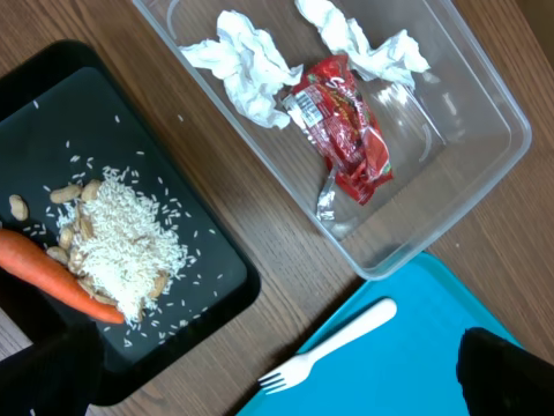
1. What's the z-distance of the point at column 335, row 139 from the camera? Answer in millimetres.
355mm.
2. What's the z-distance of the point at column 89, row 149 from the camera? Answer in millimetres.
340mm.
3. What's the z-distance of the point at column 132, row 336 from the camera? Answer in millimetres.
359mm.
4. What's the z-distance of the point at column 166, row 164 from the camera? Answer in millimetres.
351mm.
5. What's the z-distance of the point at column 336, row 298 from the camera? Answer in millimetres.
389mm.
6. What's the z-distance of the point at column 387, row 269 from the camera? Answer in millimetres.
283mm.
